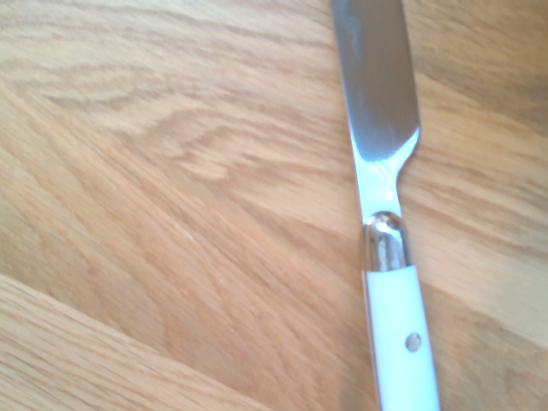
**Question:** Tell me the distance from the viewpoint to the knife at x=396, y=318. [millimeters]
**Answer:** 113 mm

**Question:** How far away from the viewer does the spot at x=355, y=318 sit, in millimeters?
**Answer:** 126 mm

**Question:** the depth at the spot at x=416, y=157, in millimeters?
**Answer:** 120 mm

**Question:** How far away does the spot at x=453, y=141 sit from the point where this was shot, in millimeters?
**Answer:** 119 mm

